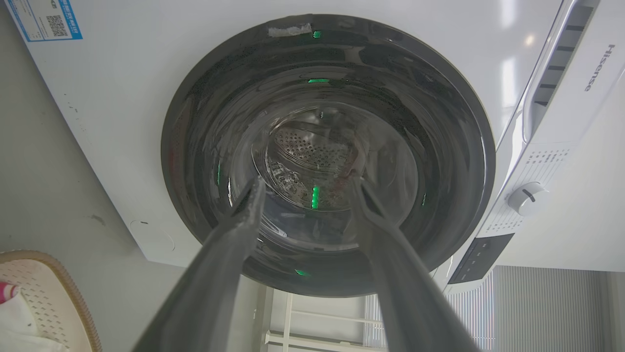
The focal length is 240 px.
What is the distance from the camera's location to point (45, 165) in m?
0.413

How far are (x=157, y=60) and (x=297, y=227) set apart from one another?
0.369 m

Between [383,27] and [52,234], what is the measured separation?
0.656m

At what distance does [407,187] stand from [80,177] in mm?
638

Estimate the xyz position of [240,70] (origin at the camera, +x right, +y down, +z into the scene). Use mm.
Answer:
(-90, -120, 296)

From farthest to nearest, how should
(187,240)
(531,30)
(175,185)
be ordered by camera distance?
(187,240) > (175,185) > (531,30)

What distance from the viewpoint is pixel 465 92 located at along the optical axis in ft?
0.903

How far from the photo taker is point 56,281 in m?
0.298

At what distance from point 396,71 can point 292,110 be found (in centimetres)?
14.9

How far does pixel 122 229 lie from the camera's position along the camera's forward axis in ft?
1.897

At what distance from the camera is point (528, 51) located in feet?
0.898

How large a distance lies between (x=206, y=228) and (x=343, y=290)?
0.282 m

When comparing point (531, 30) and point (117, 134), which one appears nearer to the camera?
point (531, 30)

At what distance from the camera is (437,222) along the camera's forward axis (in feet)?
1.226

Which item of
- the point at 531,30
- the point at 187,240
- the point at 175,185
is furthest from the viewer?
the point at 187,240

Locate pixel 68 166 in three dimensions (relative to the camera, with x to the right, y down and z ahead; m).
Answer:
(-0.483, -0.001, 0.454)

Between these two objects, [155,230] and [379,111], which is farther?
[155,230]

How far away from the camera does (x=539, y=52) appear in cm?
27.3

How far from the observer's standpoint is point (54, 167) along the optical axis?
0.429m

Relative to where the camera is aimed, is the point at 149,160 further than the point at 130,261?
No

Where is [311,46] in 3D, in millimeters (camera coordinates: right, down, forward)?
(-1, -138, 276)

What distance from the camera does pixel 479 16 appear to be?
10.20 inches

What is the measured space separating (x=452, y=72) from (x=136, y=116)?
1.515 feet
